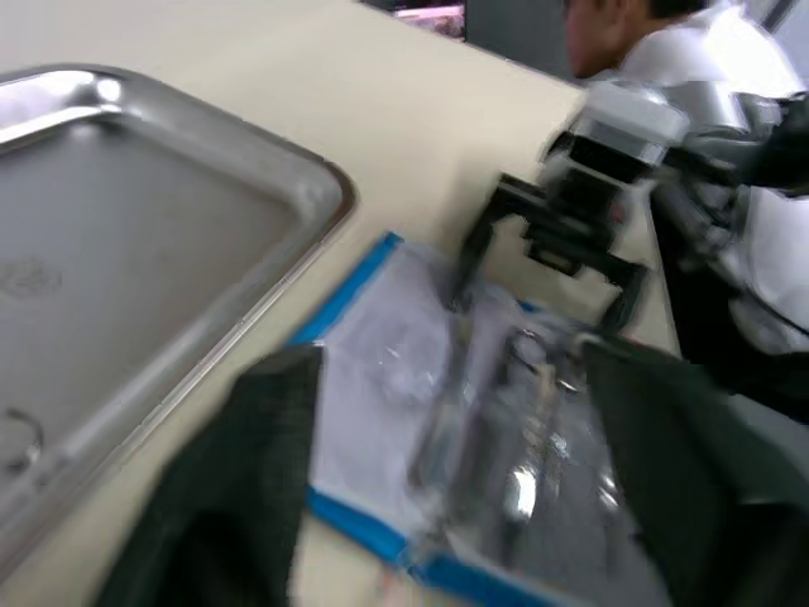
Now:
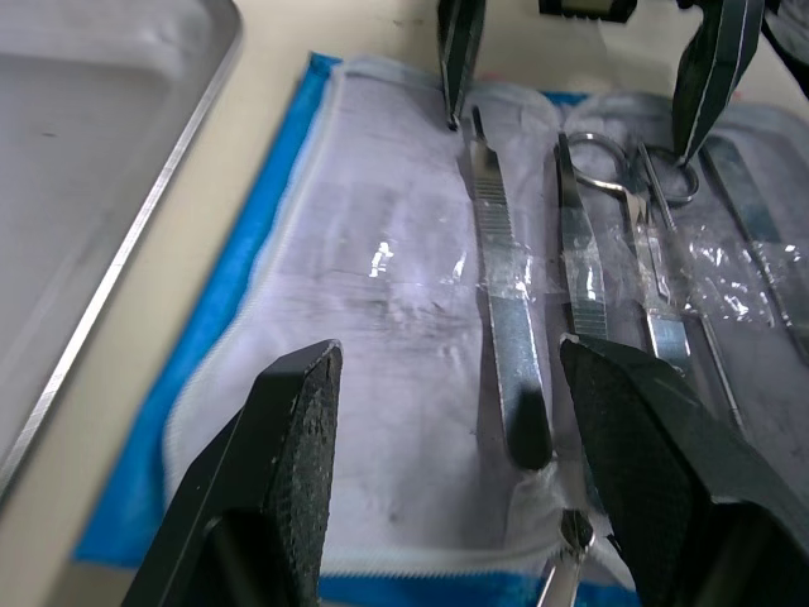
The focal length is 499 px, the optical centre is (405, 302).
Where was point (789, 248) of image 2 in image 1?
hidden
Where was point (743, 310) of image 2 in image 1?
[573, 461]
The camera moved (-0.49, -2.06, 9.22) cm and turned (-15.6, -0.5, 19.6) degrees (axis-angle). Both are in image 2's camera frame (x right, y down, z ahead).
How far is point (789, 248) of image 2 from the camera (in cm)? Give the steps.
In image 1: hidden, so can't triangulate
Depth by eye: about 14.0 cm
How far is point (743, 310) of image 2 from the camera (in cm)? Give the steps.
In image 1: (573, 461)
Lens distortion: small
Without the rotation = (573, 461) rotated by (15.6, 0.5, -19.6) degrees = (592, 259)
Disparity in x = 592 - 743 = -151 px
Pixels from centre = 592 - 405 = 187 px
Depth = (focal length * move right - pixels from centre * move ahead) / disparity = (499 * (-0.49) - 187 * 9.22) / (-151) = (-244.51 - 1724.14) / (-151) = -1968.65 / (-151) = 13.0 cm
